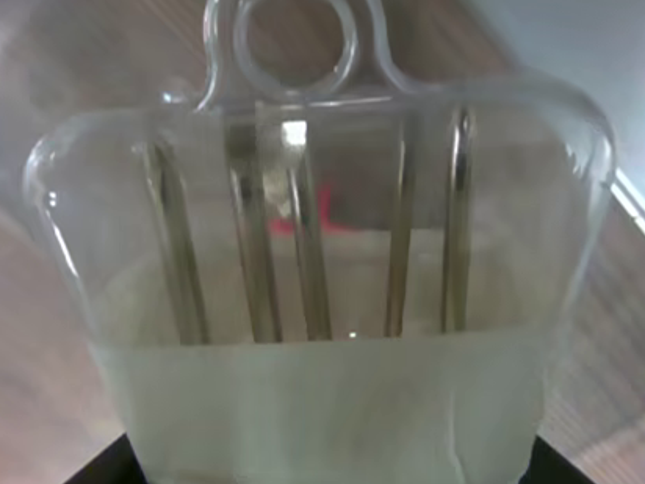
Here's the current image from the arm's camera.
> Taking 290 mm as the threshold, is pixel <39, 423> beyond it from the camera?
No.
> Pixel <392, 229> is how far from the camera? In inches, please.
6.4 in.
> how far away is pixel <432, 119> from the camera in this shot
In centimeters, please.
15.2 cm.
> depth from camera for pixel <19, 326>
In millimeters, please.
202 mm.
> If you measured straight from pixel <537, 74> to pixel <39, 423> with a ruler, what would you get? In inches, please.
9.4 in.
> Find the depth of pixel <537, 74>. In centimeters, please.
15.1 cm.
